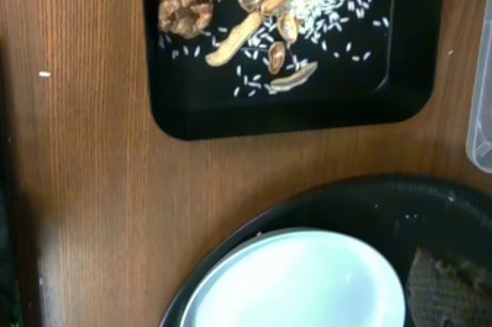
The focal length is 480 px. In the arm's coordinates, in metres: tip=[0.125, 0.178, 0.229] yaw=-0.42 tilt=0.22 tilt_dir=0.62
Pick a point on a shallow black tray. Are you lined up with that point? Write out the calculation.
Shallow black tray: pixel (397, 212)
Where the gripper would land: (142, 63)
Offset right in the picture ≈ 0.202 m
Offset up in the picture ≈ -0.120 m
Picture right, in the arm's axes = (cos(yaw), sin(yaw)) = (cos(-0.42), sin(-0.42)) = (0.913, -0.408)
Picture up, in the arm's axes = (-sin(yaw), cos(yaw)) = (0.408, 0.913)
Move = offset right * picture right + offset up * picture up = 0.202 * (0.913, -0.408) + (-0.120) * (0.408, 0.913) = (0.135, -0.192) m
Target = tip + move = (0.125, 0.178) + (0.135, -0.192) = (0.260, -0.014) m
Length of the move = sqrt(0.135^2 + (-0.192)^2) = 0.235 m
Lined up (within 0.02 m)? 0.235 >= 0.02, so no
